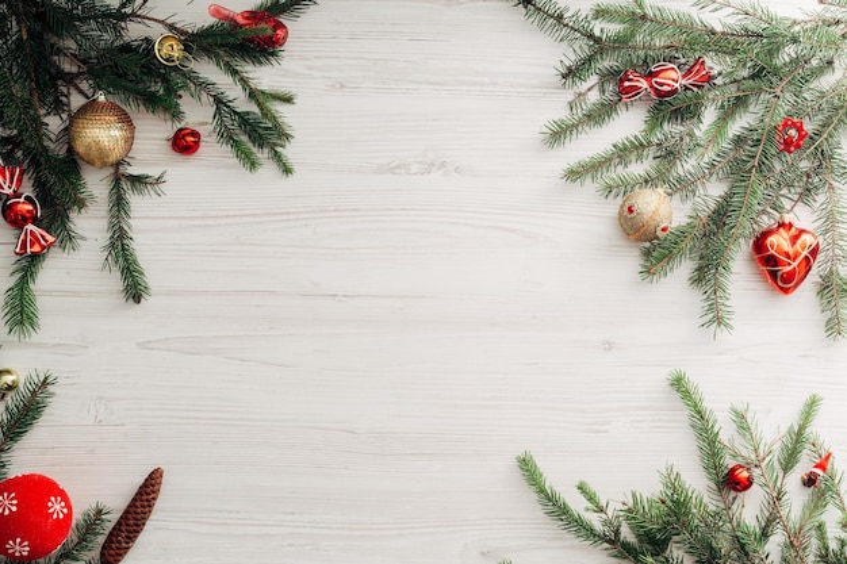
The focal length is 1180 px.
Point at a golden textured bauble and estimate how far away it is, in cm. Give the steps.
Position in the image: (100, 131)
Opposite edges: (92, 100), (110, 165)
Size in pixels = √((110 - 92)² + (165 - 100)²) = 67 px
True size ≈ 6.2 cm
Distance from the camera = focal length × true size / size in pixels = 1180 × 6.2 / 67 = 109.2 cm
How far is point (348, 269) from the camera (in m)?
1.143
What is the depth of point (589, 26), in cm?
113.8
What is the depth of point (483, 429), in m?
1.142
